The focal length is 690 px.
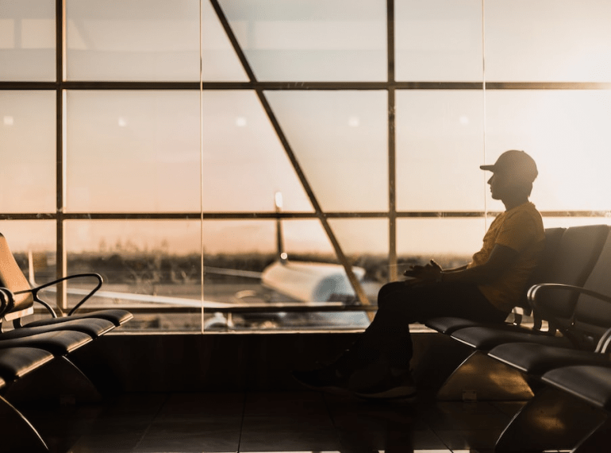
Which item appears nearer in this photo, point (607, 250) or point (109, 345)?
point (607, 250)

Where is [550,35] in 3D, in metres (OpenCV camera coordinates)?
(1.63, -1.27, 4.60)

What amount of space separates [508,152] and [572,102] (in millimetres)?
1222

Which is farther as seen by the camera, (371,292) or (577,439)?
(371,292)

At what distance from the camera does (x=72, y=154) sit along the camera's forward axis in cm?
455

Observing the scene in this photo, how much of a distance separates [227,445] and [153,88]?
2.55 metres

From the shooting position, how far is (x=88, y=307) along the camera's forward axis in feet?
14.9

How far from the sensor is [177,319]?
4.48 m

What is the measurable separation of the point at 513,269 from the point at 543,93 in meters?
1.66

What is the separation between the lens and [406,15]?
4613 millimetres

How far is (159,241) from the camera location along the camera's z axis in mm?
4570

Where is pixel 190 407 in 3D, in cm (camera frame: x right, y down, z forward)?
(-62, 97, 371)

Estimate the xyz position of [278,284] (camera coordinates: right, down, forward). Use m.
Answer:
(-0.18, 0.39, 4.66)

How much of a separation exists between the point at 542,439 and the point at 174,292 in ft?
8.49

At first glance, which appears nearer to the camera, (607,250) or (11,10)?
(607,250)

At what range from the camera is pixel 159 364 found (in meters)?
4.18

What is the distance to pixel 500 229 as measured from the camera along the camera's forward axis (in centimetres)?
358

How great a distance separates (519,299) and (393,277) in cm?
120

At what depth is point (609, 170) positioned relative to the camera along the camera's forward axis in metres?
4.56

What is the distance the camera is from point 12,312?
3.74 m

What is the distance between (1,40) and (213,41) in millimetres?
1383
